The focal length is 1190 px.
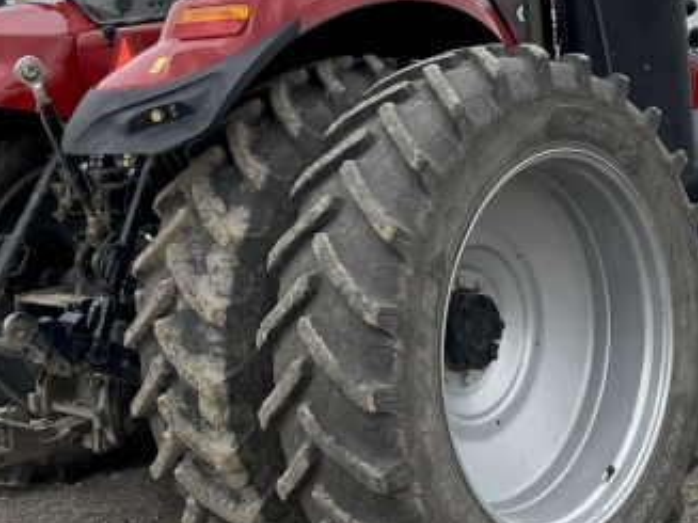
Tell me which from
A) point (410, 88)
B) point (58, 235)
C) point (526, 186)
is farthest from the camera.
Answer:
point (58, 235)

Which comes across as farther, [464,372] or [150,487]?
[150,487]

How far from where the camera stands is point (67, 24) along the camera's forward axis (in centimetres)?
370

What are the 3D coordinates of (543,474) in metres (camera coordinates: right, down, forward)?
(0.49, 0.53, 3.09)

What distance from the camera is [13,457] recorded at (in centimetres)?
322

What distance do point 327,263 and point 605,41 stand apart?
200cm

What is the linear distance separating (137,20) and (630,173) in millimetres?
1638

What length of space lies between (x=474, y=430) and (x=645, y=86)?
1.55 metres

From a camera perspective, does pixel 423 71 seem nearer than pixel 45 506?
Yes

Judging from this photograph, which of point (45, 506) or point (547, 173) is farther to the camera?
point (45, 506)

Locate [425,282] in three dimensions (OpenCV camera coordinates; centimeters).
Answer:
(16, 4, 248)

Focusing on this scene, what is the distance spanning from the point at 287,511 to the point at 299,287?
0.51m

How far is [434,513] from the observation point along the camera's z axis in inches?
97.2

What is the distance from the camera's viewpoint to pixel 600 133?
2.93 m

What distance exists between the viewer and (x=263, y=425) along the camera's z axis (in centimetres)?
245

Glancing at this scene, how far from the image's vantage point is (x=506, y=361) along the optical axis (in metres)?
3.17

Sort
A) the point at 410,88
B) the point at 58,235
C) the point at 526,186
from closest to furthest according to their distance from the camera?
1. the point at 410,88
2. the point at 526,186
3. the point at 58,235

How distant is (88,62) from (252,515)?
67.1 inches

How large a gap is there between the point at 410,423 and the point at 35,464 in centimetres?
190

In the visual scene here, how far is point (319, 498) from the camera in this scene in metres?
2.45

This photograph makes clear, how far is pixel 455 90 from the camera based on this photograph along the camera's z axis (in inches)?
102

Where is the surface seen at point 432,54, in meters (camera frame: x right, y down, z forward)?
(0.23, -0.58, 3.27)

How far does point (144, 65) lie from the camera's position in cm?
268
